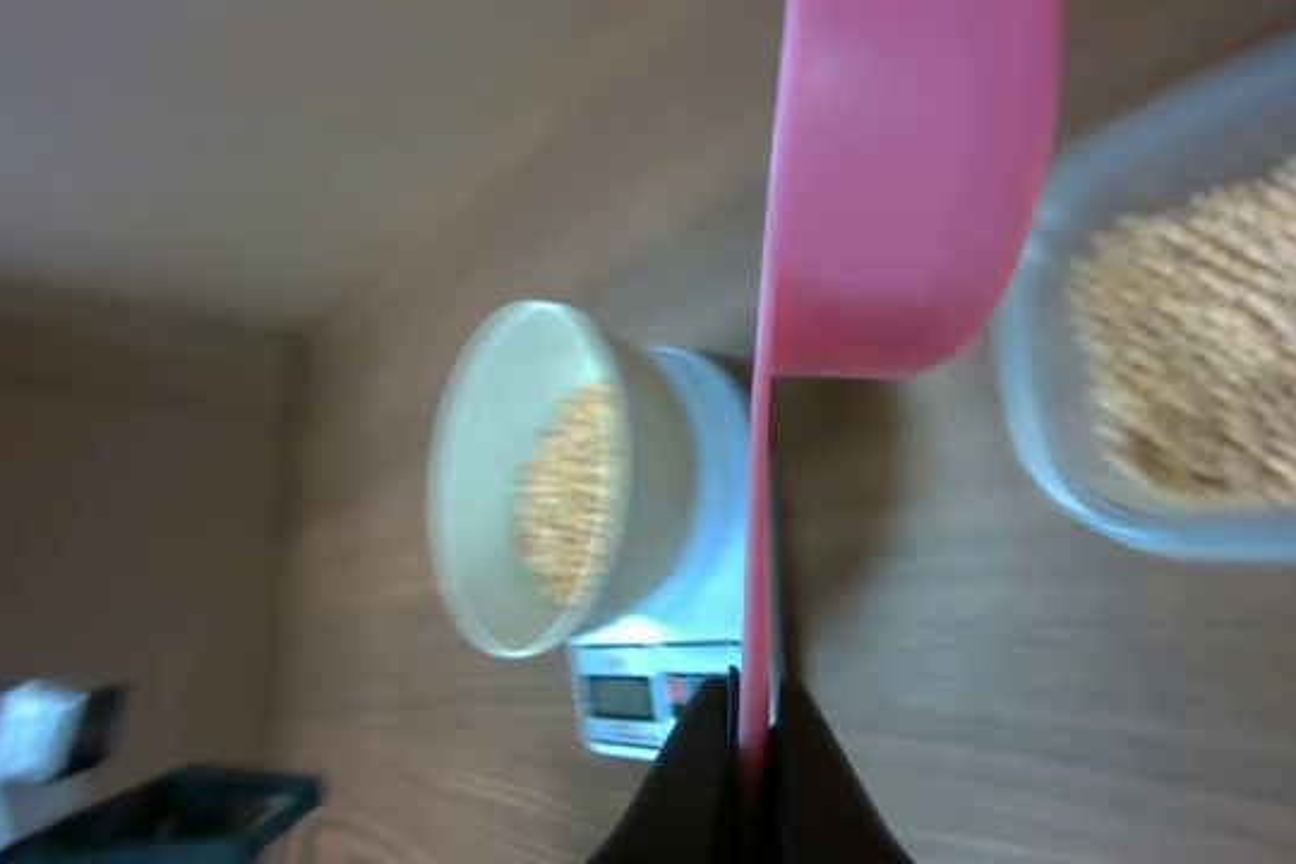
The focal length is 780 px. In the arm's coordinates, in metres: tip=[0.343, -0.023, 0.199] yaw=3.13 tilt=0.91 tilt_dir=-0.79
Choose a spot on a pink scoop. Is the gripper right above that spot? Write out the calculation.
Pink scoop: at (920, 80)
Spot straight below the gripper: (1205, 617)
Offset right in the picture ≈ 0.028 m, after correcting for the viewing angle (in raw pixels, the point is left of the landing spot)
Offset up in the picture ≈ 0.071 m
Picture right, in the arm's axes = (cos(yaw), sin(yaw)) = (cos(3.13), sin(3.13)) = (-1.000, 0.012)
Picture up, in the arm's axes = (-sin(yaw), cos(yaw)) = (-0.012, -1.000)
Move = offset right × picture right + offset up × picture up = 0.028 × (-1.000, 0.012) + 0.071 × (-0.012, -1.000) = (-0.029, -0.071) m
Target = tip + move = (0.343, -0.023) + (-0.029, -0.071) = (0.314, -0.094) m
Length of the move = √((-0.029)² + (-0.071)²) = 0.077 m
Lined up (within 0.02 m)? 0.077 ≥ 0.02, so no
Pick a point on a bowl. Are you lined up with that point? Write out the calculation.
Bowl: at (536, 351)
Spot straight below the gripper: (1205, 617)
Offset right in the picture ≈ -0.286 m
Offset up in the picture ≈ 0.125 m
Picture right, in the arm's axes = (cos(yaw), sin(yaw)) = (cos(3.13), sin(3.13)) = (-1.000, 0.012)
Picture up, in the arm's axes = (-sin(yaw), cos(yaw)) = (-0.012, -1.000)
Move = offset right × picture right + offset up × picture up = -0.286 × (-1.000, 0.012) + 0.125 × (-0.012, -1.000) = (0.284, -0.128) m
Target = tip + move = (0.343, -0.023) + (0.284, -0.128) = (0.627, -0.151) m
Length of the move = √(0.284² + (-0.128)²) = 0.312 m
Lined up (within 0.02 m)? 0.312 ≥ 0.02, so no
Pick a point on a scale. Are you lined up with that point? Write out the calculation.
Scale: at (670, 646)
Spot straight below the gripper: (1205, 617)
Offset right in the picture ≈ -0.246 m
Offset up in the picture ≈ -0.027 m
Picture right, in the arm's axes = (cos(yaw), sin(yaw)) = (cos(3.13), sin(3.13)) = (-1.000, 0.012)
Picture up, in the arm's axes = (-sin(yaw), cos(yaw)) = (-0.012, -1.000)
Move = offset right × picture right + offset up × picture up = -0.246 × (-1.000, 0.012) + (-0.027) × (-0.012, -1.000) = (0.246, 0.024) m
Target = tip + move = (0.343, -0.023) + (0.246, 0.024) = (0.589, 0.001) m
Length of the move = √(0.246² + 0.024²) = 0.247 m
Lined up (within 0.02 m)? 0.247 ≥ 0.02, so no
